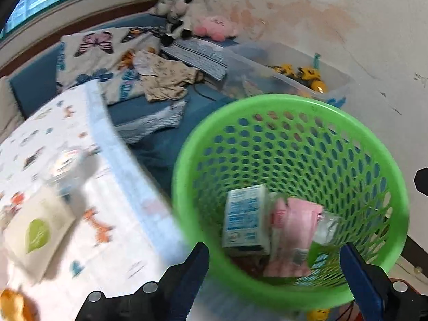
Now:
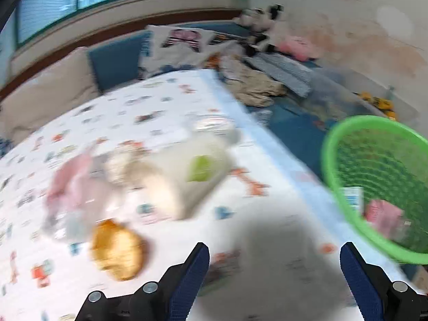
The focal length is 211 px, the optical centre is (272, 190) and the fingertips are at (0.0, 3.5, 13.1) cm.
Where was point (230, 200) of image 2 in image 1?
[82, 252]
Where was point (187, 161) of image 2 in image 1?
[26, 227]
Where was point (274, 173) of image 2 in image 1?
[122, 208]
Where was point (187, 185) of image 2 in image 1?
[29, 256]
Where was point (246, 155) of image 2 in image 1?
[99, 190]
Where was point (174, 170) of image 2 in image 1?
[17, 241]
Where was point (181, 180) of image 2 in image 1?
[21, 254]
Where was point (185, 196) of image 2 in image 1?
[34, 265]
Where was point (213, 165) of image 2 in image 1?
[49, 223]
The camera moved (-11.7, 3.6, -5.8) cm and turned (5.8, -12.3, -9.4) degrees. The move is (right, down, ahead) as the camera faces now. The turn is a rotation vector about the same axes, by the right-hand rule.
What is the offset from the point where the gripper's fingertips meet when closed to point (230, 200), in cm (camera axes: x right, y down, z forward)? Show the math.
In image 1: (82, 252)
Lens distortion: too large to triangulate
Depth by eye ≈ 22.5 cm
Right of the camera = (x − centre x) × depth / focal length = (230 − 272) × 22.5 / 211 = -4.5 cm
Down from the camera = (y − centre y) × depth / focal length = (200 − 190) × 22.5 / 211 = 1.1 cm
From the fingertips = (right, down, depth) − fingertips = (-4.5, 1.1, 22.5) − (0.0, 3.5, 13.1) = (-4.5, -2.4, 9.4) cm
Would closing now pinch that exact spot? no
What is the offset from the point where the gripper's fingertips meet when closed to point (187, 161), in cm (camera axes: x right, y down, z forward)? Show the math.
In image 1: (26, 227)
Lens distortion: too large to triangulate
Depth by eye ≈ 17.4 cm
Right of the camera ≈ -7.5 cm
Down from the camera ≈ -2.6 cm
From the fingertips = (right, down, depth) − fingertips = (-7.5, -2.6, 17.4) − (0.0, 3.5, 13.1) = (-7.5, -6.1, 4.3) cm
Would closing now pinch that exact spot? no
